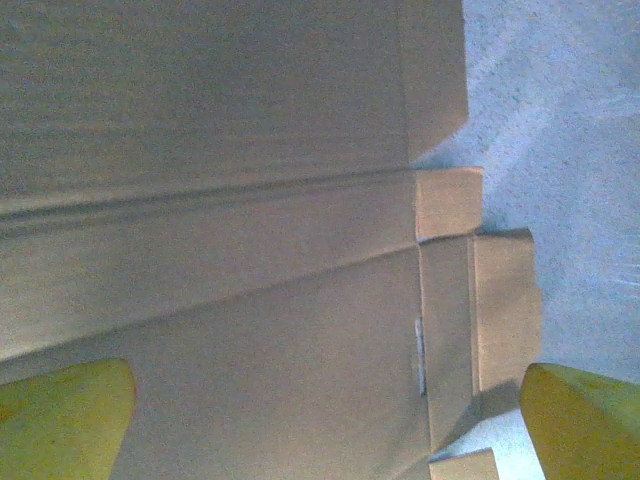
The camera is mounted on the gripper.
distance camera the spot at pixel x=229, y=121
17.9 cm.

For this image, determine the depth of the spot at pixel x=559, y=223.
37.8 cm.

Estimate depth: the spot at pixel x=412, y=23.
24.2 cm.

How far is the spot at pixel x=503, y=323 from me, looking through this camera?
32.9 cm.

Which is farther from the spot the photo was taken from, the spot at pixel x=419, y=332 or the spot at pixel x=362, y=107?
The spot at pixel x=419, y=332.

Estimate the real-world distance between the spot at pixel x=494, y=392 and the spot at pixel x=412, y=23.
29.4 cm.

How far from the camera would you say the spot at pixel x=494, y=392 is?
33.0 cm.

